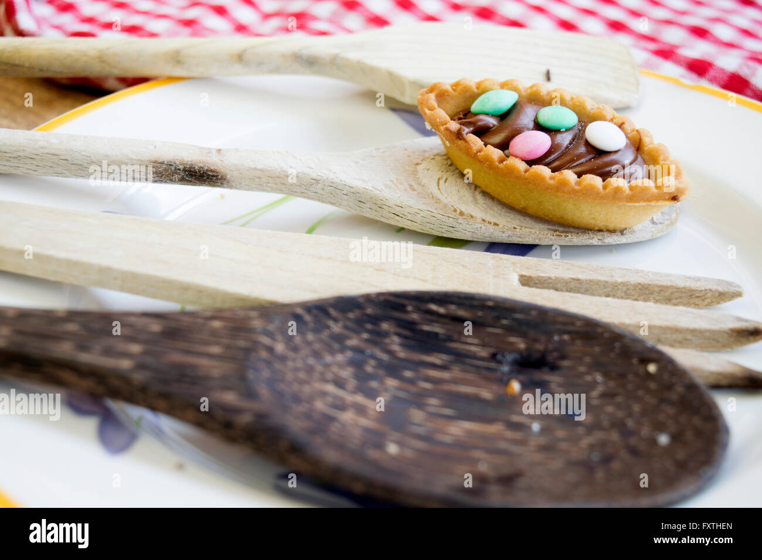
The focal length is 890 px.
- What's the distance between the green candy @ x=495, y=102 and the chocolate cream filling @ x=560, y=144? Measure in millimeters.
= 24
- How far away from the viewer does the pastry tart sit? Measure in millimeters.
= 251
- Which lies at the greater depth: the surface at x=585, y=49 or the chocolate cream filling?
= surface at x=585, y=49
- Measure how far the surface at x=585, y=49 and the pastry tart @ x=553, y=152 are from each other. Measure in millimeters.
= 82
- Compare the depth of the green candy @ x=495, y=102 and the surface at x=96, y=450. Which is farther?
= green candy @ x=495, y=102
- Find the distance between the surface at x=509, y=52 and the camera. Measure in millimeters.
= 311
